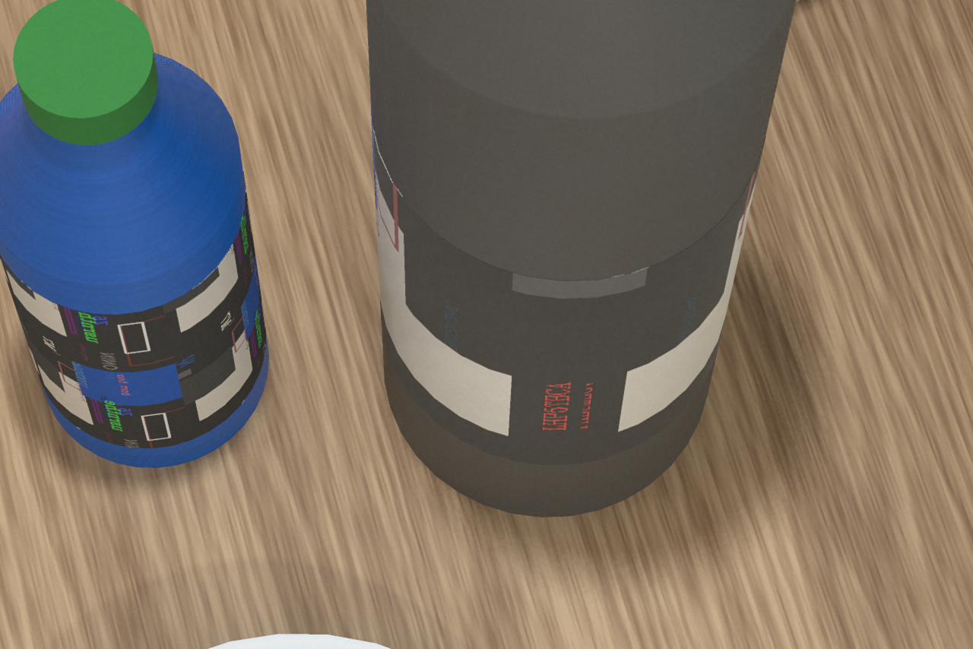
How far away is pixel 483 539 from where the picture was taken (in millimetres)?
780

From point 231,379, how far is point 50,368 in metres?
0.047

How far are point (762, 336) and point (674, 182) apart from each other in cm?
20.4

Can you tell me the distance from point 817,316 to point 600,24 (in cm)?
26.6

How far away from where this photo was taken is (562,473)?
29.58 inches

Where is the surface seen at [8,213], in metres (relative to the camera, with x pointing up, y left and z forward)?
(0.025, 0.108, 0.673)

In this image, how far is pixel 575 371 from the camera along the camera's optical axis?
688mm

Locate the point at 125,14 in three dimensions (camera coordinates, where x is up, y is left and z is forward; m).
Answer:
(0.067, 0.078, 0.642)

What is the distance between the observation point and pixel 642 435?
2.437ft

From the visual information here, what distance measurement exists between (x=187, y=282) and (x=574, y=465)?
0.385 ft

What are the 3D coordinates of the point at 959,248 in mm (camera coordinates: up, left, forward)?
(21, -130, 814)

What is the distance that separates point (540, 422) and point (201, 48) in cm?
18.0

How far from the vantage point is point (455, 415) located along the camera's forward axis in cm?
73.4

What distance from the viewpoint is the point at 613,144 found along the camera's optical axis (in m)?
0.579

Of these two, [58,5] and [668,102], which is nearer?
[668,102]

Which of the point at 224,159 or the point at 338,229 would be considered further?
the point at 338,229

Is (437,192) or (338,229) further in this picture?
(338,229)

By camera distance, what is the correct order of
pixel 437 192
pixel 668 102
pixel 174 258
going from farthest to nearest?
1. pixel 174 258
2. pixel 437 192
3. pixel 668 102

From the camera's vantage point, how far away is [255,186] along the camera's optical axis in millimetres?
819

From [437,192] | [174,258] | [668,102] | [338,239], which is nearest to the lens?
[668,102]

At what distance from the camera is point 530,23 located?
1.826 feet

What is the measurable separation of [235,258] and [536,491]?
0.110 meters

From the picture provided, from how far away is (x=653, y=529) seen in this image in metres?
0.781
